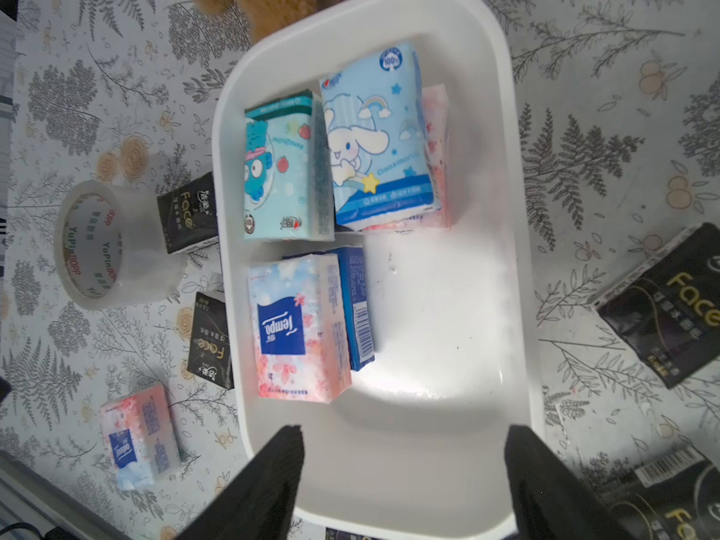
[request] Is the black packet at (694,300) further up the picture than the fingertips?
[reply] Yes
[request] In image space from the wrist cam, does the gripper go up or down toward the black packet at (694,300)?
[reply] Up
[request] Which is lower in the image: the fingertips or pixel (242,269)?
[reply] The fingertips
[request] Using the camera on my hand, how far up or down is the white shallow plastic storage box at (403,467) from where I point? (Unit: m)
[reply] Down by 0.10 metres
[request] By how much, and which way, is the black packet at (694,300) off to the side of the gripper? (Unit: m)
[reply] Right by 0.14 metres
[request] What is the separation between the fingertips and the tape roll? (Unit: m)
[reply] 0.35 metres
